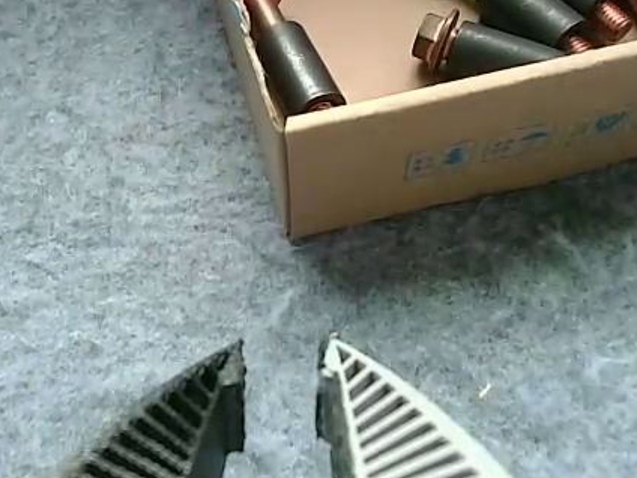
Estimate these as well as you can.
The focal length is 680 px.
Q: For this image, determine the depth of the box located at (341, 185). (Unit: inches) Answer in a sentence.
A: Looking through the camera, the box located at (341, 185) is about 7 inches away.
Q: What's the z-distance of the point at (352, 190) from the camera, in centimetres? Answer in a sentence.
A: Relative to the camera, the point at (352, 190) sits at a depth of 18 centimetres.
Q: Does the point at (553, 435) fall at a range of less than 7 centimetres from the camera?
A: nope
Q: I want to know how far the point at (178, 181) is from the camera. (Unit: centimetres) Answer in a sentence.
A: From the lens, the point at (178, 181) is about 21 centimetres away.
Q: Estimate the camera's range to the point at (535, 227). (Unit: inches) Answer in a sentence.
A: Looking through the camera, the point at (535, 227) is about 8 inches away.
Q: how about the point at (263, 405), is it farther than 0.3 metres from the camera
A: nope
